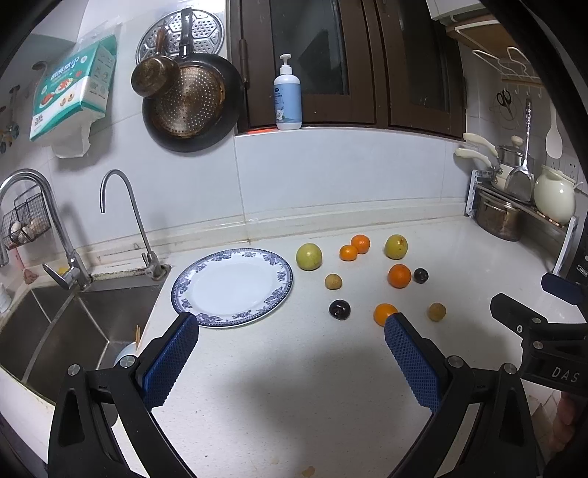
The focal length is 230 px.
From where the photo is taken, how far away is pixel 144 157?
40.7cm

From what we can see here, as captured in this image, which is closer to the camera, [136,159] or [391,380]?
[391,380]

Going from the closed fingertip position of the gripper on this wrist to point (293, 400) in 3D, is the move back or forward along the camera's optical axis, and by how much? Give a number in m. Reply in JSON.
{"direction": "forward", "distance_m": 0.073}

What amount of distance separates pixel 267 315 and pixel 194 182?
13.33 inches

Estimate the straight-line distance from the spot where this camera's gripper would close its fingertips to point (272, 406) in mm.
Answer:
149

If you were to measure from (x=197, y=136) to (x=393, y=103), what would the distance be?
20.33 inches

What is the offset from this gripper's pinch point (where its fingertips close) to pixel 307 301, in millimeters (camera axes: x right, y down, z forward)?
(25, 46, 212)

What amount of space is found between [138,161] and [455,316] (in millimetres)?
696

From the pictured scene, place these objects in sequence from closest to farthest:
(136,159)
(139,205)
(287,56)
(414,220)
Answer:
1. (287,56)
2. (136,159)
3. (139,205)
4. (414,220)

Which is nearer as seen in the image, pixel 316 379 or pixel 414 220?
pixel 316 379

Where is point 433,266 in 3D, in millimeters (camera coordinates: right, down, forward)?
(287, 34, 391)

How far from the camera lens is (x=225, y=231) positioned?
1.705ft

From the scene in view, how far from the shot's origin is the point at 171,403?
0.19 meters

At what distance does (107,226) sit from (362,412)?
2.225 feet

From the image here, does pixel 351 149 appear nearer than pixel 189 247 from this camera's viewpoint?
Yes

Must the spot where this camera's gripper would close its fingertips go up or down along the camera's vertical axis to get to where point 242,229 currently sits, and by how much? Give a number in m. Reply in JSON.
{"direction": "up", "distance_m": 0.083}

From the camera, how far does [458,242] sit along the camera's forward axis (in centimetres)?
46.1

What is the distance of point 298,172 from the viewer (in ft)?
1.61

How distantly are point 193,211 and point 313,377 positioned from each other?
43.9 cm

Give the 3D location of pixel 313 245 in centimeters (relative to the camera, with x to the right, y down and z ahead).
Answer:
(4.1, -0.8, 41.3)

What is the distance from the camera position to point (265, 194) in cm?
50.6

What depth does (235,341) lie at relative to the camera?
279mm

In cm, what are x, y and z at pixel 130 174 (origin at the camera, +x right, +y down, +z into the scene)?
(-38.4, -17.8, 41.8)

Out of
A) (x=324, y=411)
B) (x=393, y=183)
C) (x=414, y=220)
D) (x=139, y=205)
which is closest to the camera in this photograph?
(x=324, y=411)

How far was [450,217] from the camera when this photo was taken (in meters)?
0.60

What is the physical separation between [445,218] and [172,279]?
2.528ft

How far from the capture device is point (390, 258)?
1.405 ft
